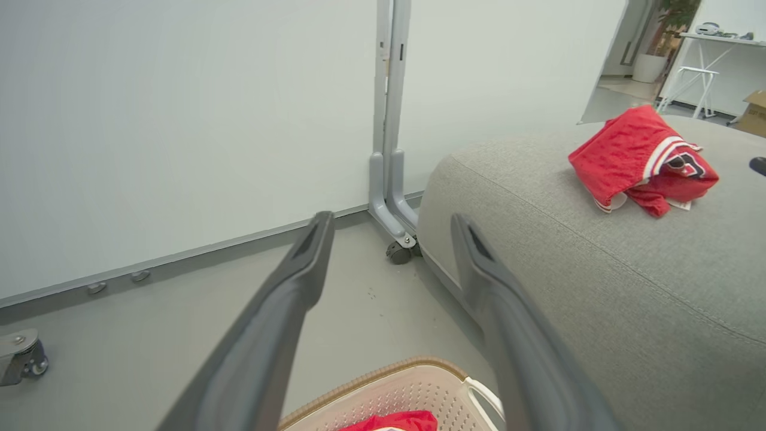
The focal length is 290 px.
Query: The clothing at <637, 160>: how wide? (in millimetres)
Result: 135 millimetres.
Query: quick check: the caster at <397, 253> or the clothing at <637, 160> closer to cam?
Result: The clothing.
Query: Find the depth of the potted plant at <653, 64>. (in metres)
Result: 3.977 metres.
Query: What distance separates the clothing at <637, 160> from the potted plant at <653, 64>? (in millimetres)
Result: 5406 millimetres.
